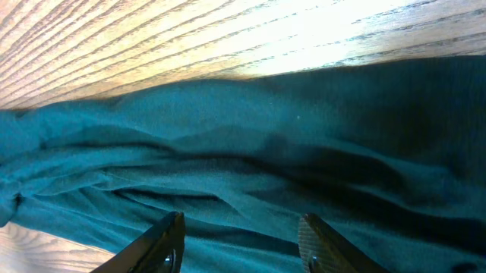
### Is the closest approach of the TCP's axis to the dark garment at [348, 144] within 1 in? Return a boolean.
false

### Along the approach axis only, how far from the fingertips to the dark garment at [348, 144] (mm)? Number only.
41

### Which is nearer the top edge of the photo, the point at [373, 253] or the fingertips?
the fingertips

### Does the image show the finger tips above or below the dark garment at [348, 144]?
below

